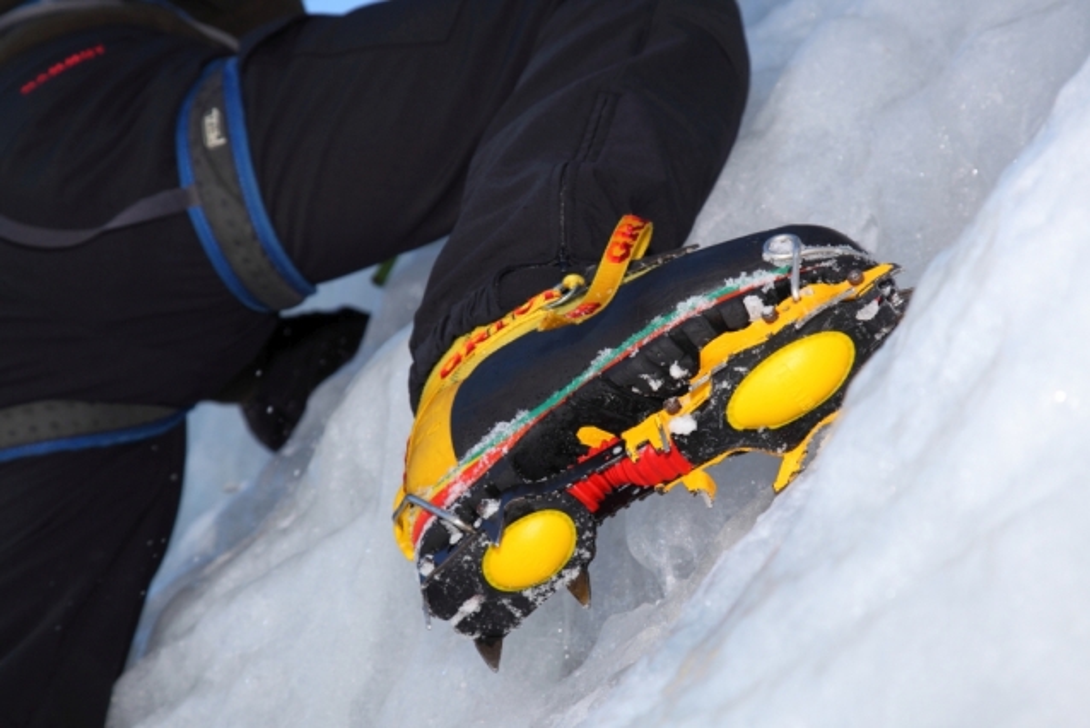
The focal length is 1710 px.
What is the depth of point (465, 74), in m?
1.178
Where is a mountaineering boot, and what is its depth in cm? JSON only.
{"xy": [624, 407], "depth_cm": 89.6}
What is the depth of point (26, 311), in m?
1.201
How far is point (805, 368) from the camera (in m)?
0.854
